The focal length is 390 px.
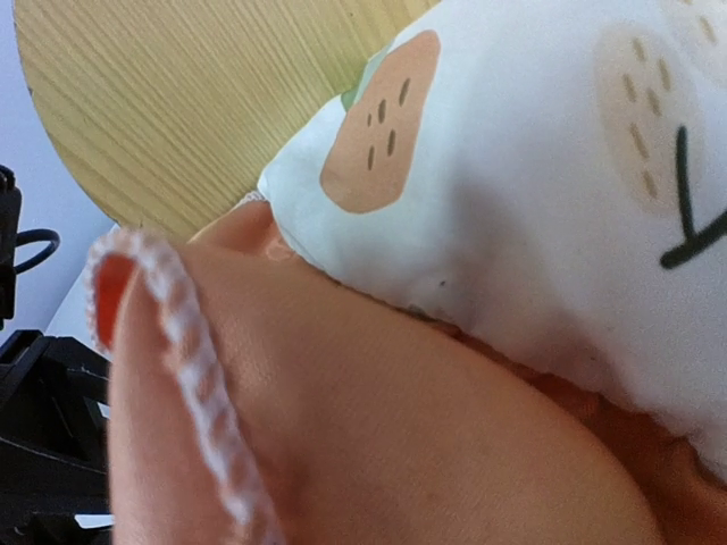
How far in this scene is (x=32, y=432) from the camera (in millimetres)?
101

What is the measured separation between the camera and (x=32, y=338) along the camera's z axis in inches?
5.27

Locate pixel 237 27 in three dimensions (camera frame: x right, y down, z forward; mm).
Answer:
(-25, -52, 70)

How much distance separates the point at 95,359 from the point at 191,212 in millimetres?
91

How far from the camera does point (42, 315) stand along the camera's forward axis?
0.36 metres

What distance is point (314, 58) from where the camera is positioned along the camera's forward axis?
0.278 ft

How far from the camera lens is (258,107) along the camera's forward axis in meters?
0.09

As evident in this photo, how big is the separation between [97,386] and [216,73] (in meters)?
0.12

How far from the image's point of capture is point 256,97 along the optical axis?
0.08m

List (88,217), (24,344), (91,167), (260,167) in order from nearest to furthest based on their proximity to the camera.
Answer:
(91,167)
(260,167)
(24,344)
(88,217)

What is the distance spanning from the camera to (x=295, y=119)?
92 millimetres

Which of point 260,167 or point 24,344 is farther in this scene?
point 24,344

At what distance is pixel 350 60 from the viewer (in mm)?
90

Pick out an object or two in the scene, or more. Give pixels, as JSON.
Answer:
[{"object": "ruffle", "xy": [195, 354]}]

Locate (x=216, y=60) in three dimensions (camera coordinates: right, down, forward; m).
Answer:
(-0.030, -0.046, 0.072)

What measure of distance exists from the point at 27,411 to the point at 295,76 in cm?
14.5

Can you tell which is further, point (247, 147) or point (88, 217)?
point (88, 217)

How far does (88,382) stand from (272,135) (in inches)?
4.63
